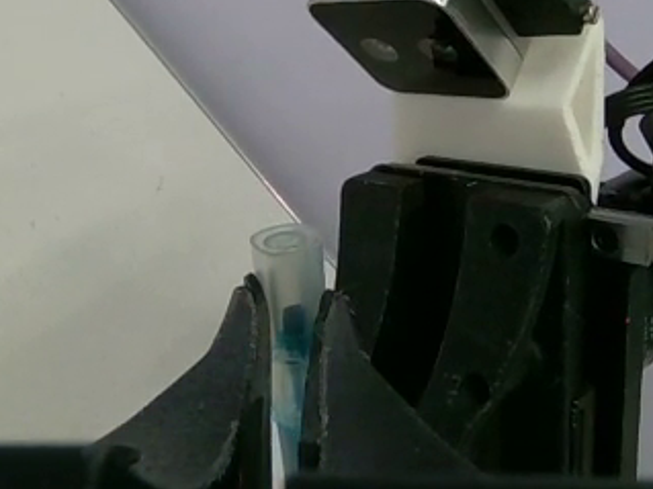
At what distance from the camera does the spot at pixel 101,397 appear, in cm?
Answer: about 47.7 centimetres
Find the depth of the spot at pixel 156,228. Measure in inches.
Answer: about 23.6 inches
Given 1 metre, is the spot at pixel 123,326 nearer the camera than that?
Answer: yep
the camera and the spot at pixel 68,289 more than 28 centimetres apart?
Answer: yep
